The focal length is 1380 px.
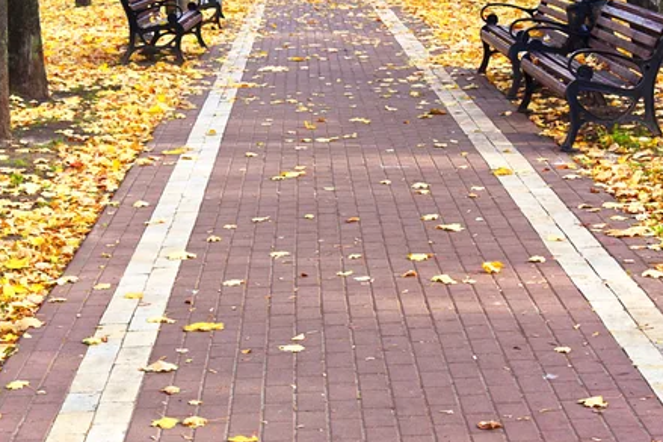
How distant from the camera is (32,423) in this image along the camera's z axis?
5.33 metres

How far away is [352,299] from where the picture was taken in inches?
267

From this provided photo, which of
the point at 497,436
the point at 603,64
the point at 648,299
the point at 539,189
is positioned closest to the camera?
the point at 497,436

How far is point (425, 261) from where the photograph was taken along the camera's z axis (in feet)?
24.4

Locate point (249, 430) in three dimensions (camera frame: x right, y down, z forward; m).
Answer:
(-0.31, 0.79, 5.19)

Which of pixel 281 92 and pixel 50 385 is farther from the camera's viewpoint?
pixel 281 92

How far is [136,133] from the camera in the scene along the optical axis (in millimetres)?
11780

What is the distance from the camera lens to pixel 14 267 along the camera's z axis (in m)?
7.50

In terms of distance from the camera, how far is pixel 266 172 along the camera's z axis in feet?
32.5

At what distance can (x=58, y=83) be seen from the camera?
14922mm

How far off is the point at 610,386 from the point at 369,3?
20.7m

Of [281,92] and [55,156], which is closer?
[55,156]

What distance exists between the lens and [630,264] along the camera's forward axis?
7293 mm

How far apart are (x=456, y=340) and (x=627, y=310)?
92 centimetres

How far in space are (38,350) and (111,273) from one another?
124 cm

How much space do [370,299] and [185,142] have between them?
188 inches

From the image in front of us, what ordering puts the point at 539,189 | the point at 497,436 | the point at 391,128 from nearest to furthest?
the point at 497,436 < the point at 539,189 < the point at 391,128

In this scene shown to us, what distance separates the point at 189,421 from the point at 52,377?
85cm

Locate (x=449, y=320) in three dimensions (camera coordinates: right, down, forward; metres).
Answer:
(0.55, 0.47, 6.43)

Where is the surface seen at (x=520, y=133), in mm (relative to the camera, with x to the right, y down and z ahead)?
(1554, -721, 11341)

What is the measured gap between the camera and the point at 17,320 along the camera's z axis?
6.62 metres

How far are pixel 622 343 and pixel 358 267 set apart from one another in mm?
1759

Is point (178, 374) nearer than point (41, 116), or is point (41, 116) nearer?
point (178, 374)
